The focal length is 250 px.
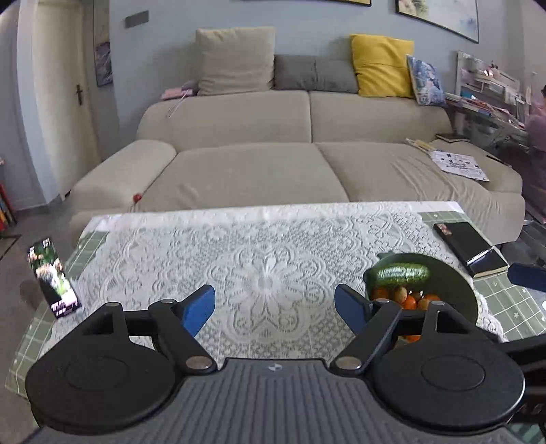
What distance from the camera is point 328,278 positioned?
1.563 ft

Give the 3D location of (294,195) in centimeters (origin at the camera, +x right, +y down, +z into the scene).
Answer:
(6.3, -10.2, 78.4)

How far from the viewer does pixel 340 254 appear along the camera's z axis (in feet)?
1.75

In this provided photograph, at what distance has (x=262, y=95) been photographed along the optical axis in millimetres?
1252

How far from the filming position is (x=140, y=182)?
89.7cm

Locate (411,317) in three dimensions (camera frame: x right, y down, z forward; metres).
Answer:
(0.053, 0.034, 0.084)

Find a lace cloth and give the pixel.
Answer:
(259, 266)

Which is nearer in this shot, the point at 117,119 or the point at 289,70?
the point at 289,70

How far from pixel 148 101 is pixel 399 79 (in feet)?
5.15

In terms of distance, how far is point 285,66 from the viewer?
122.5 cm

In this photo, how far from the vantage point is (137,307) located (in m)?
0.42

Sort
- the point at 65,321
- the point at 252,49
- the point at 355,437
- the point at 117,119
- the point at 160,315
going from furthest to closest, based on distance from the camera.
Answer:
1. the point at 117,119
2. the point at 252,49
3. the point at 65,321
4. the point at 160,315
5. the point at 355,437

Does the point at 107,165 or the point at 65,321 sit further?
the point at 107,165

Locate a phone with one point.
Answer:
[53, 277]

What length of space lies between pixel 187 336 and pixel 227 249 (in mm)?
492

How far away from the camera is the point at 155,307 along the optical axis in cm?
9.3

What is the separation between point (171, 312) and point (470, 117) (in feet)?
6.49

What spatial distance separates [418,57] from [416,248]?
1534 mm

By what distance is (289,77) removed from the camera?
1239 mm
